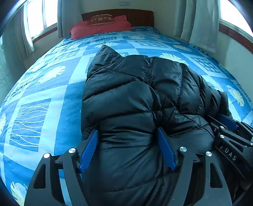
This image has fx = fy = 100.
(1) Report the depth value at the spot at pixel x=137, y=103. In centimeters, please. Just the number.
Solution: 11.1
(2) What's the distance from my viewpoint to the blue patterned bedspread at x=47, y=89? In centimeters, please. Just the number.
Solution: 22.4
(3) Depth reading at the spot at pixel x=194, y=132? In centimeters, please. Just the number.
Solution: 9.6
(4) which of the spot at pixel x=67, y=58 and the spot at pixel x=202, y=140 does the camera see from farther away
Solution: spot at pixel x=67, y=58
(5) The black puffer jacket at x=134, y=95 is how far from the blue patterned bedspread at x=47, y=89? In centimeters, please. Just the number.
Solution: 28.4
